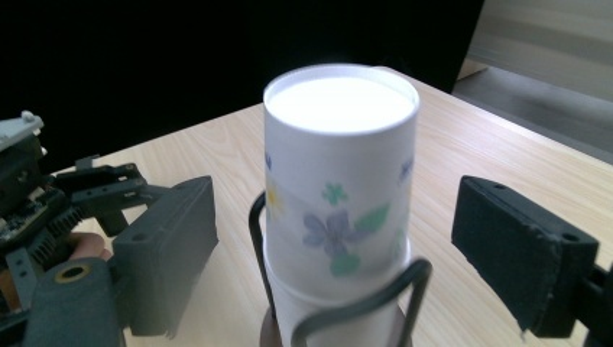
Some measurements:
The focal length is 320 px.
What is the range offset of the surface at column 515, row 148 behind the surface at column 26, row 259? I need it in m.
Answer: Depth difference is 0.201 m.
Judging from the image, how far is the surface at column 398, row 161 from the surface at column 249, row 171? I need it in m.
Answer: I get 0.302 m.
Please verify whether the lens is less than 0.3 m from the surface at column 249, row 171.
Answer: No.
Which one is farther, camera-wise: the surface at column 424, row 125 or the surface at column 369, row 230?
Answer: It would be the surface at column 424, row 125.
